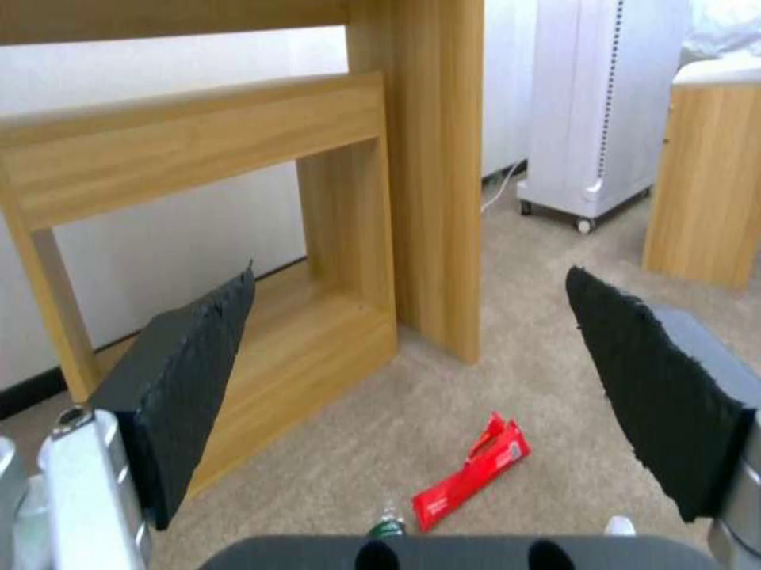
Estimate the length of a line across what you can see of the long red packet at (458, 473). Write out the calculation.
Actual size ≈ 21.4 cm
Edge pixels: (413, 508), (519, 427)
Size in the image = √((519 - 413)² + (508 - 427)²) = 133 px
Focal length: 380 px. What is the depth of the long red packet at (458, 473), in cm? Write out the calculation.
Distance = focal length × actual size / size in the image = 380 × 21.4 / 133 = 61.1 cm
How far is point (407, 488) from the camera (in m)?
0.63
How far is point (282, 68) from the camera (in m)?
1.12
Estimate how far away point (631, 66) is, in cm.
120.5
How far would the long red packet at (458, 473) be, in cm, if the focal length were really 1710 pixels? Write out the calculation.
Distance = focal length × actual size / size in the image = 1710 × 21.4 / 133 = 275.1 cm
